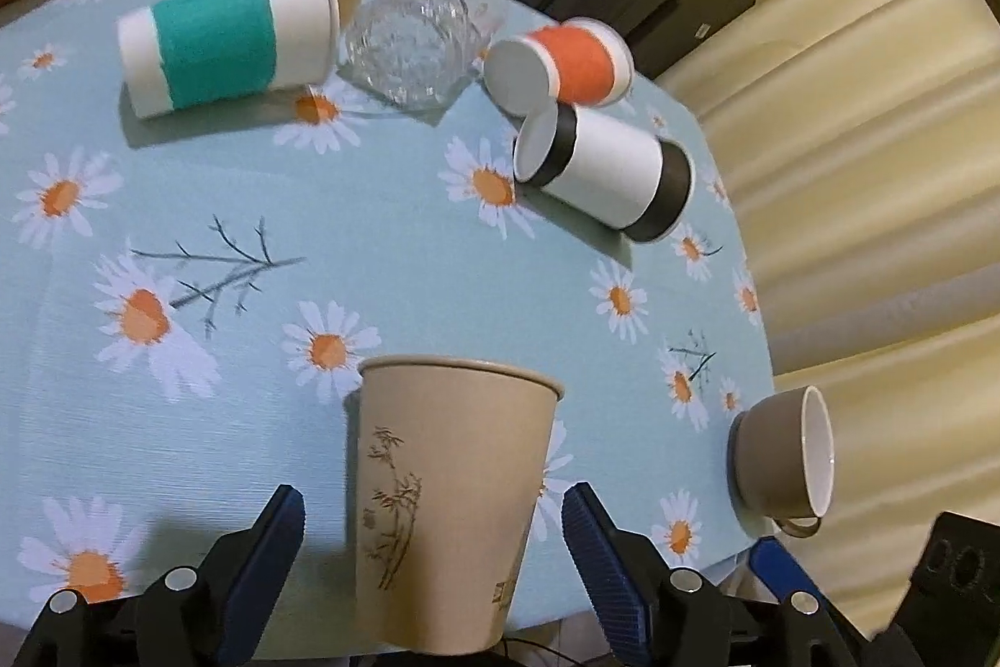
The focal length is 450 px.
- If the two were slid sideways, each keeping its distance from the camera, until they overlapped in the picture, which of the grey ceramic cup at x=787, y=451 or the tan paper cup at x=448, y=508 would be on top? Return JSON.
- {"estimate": "the tan paper cup"}
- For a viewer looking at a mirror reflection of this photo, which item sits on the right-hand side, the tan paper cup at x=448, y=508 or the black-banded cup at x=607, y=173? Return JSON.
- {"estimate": "the tan paper cup"}
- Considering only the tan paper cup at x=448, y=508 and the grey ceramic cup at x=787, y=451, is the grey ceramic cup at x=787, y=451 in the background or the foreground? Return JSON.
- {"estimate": "the background"}
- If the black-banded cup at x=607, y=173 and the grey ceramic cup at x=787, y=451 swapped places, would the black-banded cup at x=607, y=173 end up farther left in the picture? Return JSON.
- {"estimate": "no"}
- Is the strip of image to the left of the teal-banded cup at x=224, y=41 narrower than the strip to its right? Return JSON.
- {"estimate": "yes"}
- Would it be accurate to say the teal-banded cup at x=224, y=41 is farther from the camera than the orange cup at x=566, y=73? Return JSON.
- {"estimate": "no"}
